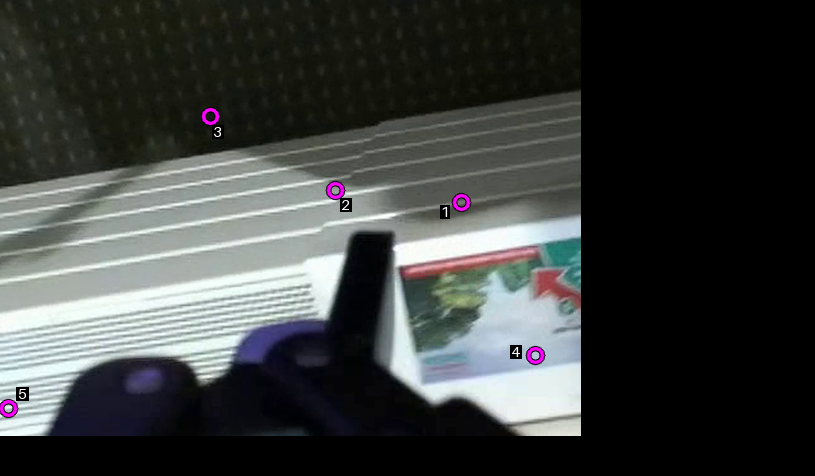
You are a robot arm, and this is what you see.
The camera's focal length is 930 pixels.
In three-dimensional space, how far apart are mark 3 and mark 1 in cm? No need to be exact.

around 66 centimetres

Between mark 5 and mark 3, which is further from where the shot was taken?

mark 3

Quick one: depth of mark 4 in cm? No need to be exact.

around 54 centimetres

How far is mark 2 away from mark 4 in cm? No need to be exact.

around 24 centimetres

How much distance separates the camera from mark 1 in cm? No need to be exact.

around 60 centimetres

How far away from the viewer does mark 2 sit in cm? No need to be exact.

around 73 centimetres

